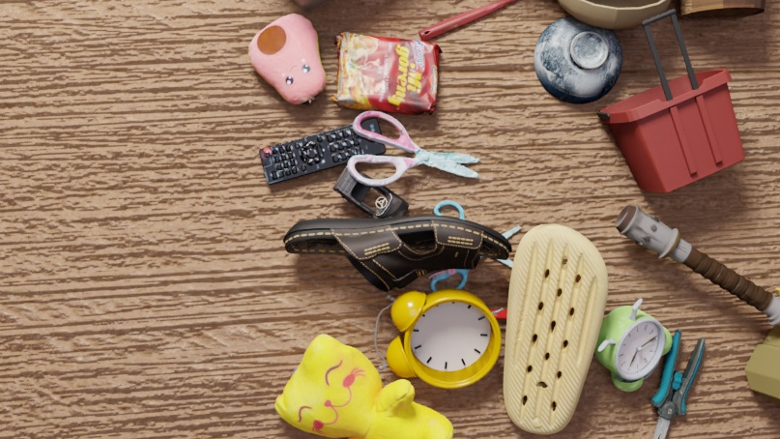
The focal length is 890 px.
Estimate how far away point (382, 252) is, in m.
0.997
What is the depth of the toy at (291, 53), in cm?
108.1
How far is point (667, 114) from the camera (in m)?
1.011
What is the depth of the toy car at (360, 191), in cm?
107.1
